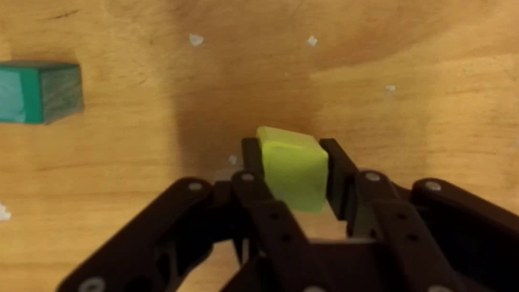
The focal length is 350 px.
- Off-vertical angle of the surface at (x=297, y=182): 86 deg
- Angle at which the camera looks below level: 73 deg
